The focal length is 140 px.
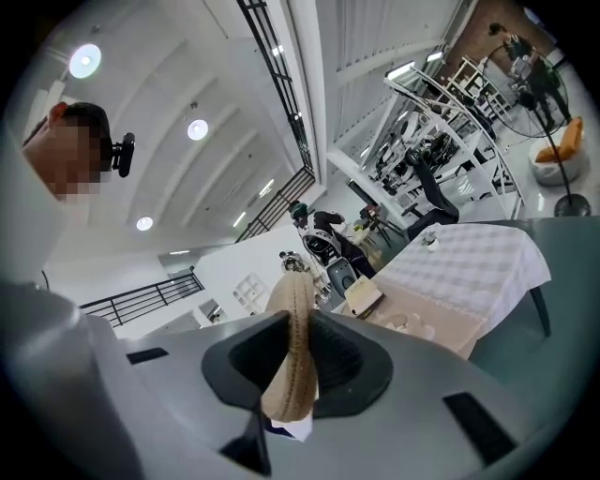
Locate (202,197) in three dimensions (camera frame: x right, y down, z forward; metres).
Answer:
(-4.415, -2.002, 5.444)

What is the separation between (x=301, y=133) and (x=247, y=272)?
166.30 inches

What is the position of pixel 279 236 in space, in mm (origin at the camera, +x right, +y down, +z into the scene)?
(-610, -157, 4019)

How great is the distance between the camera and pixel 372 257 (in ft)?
7.221

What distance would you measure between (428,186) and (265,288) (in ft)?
13.805

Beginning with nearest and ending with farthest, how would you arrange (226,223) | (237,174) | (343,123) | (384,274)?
(384,274) → (343,123) → (237,174) → (226,223)

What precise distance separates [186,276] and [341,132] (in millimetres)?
7050

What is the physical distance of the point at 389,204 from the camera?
2557 millimetres

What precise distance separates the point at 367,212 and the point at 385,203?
2880 millimetres

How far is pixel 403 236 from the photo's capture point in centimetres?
247.5

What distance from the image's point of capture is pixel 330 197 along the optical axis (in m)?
5.863

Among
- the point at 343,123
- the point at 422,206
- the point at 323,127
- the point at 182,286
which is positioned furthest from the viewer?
the point at 182,286

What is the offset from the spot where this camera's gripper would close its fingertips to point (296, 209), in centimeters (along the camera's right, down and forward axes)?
(-4.6, -43.5, 152.8)

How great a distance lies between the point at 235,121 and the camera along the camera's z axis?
392.8 centimetres

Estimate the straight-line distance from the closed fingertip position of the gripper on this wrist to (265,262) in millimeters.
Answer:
4159

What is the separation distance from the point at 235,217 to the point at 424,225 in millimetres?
9026

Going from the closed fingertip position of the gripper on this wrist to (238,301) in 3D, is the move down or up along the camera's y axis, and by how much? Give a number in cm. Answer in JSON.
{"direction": "down", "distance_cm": 184.3}

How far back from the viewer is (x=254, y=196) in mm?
8114

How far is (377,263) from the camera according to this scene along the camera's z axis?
2148 mm

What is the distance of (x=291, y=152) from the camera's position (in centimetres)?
620.4

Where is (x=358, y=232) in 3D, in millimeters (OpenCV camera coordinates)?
(934, -151, 2225)

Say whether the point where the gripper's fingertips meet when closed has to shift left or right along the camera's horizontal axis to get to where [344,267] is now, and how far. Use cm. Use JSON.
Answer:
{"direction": "right", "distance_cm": 48.6}

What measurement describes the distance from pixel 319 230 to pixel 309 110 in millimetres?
1931

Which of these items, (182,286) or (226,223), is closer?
(182,286)

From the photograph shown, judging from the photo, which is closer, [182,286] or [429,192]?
[429,192]

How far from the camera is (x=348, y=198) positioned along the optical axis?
5808mm
